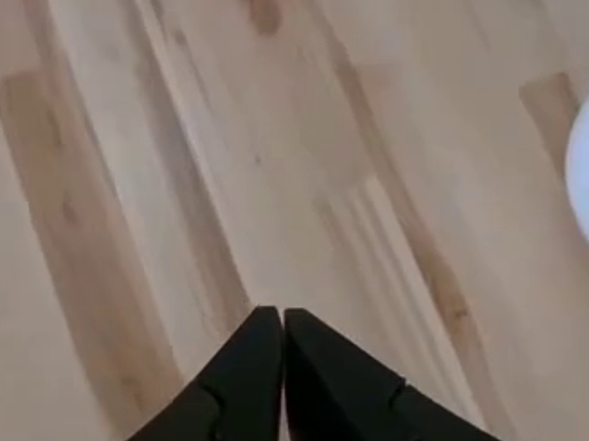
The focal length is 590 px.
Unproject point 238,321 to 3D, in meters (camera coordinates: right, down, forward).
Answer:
(-0.029, 0.050, 0.288)

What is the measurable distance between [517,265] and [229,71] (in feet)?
0.606

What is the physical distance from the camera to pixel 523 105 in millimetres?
340

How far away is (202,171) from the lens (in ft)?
0.994

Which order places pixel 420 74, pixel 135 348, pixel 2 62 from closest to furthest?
pixel 135 348 → pixel 2 62 → pixel 420 74

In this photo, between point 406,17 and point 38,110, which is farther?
point 406,17

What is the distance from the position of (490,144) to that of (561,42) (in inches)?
3.11

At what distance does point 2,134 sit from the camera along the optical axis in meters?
0.291

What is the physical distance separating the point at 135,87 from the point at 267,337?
0.249m

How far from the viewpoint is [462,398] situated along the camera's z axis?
29.7 centimetres

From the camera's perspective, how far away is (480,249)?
0.317m

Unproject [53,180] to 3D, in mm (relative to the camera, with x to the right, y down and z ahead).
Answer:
(-124, -20, 289)

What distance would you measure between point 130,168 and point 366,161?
0.125 m

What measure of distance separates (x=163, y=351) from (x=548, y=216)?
21.5 centimetres

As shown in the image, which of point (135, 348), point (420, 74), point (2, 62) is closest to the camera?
point (135, 348)

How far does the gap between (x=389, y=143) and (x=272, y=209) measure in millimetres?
74

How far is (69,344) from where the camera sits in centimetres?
27.2

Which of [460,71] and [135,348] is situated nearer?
[135,348]

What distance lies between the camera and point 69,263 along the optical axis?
281mm

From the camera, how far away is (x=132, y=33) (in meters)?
0.315

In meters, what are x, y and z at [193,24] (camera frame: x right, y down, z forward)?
(-0.056, -0.108, 0.322)

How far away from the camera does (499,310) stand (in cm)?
31.0

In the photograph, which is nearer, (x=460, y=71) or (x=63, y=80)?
(x=63, y=80)
